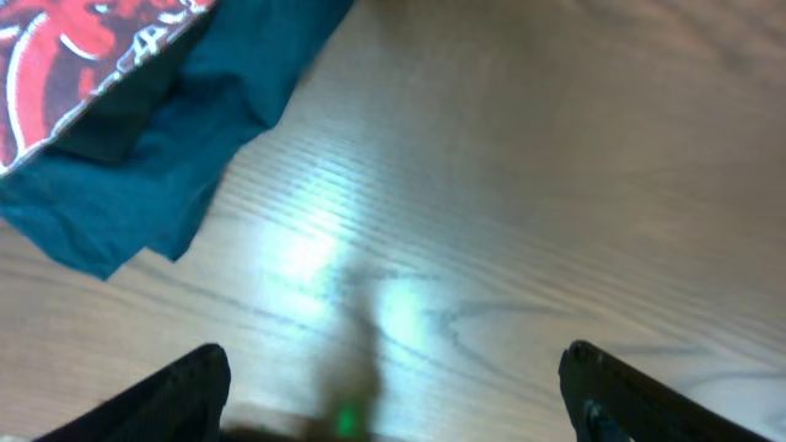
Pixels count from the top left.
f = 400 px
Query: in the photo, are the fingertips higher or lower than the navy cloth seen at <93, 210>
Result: lower
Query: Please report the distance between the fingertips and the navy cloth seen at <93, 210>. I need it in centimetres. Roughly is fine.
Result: approx. 17 centimetres
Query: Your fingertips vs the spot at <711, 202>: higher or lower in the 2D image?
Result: lower
